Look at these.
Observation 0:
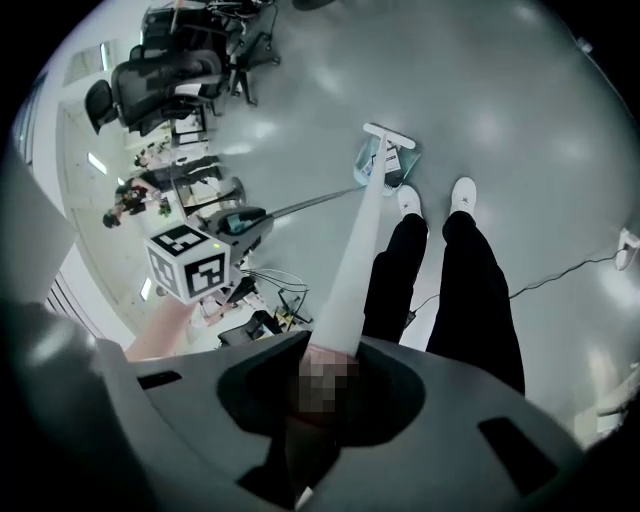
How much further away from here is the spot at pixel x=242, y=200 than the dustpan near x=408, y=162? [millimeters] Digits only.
1104
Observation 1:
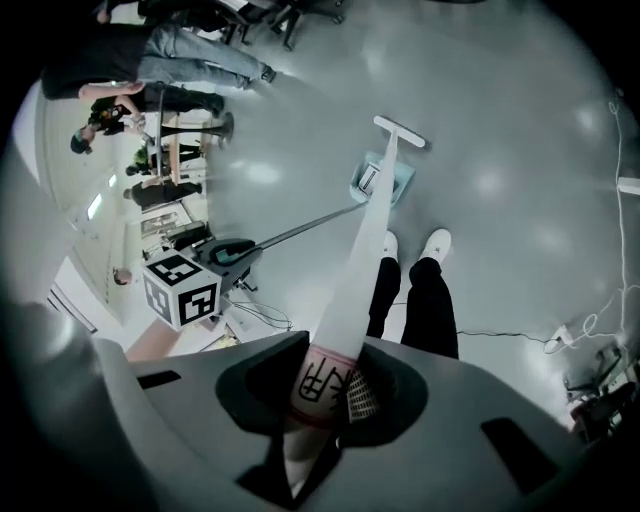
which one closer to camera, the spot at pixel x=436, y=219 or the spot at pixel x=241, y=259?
spot at pixel x=241, y=259
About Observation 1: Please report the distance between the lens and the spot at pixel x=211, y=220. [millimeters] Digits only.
2187
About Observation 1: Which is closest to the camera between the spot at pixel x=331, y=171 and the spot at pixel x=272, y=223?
spot at pixel x=331, y=171
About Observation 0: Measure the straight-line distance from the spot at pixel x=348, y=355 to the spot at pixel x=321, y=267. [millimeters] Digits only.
1282
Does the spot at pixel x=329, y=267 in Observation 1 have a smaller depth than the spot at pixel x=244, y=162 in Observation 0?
yes
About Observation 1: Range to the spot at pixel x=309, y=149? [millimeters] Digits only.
811
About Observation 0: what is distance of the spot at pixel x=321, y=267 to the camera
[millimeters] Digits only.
1362
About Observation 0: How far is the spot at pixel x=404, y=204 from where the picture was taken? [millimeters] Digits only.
653
